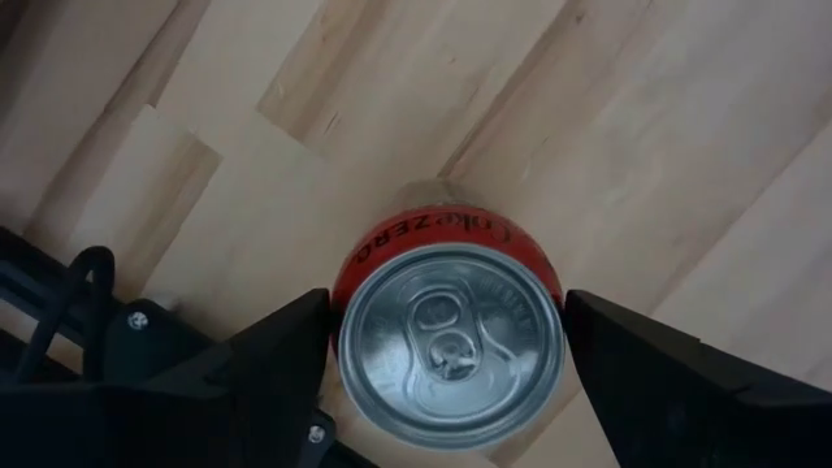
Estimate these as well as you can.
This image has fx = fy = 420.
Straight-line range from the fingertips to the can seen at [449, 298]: 11 mm.
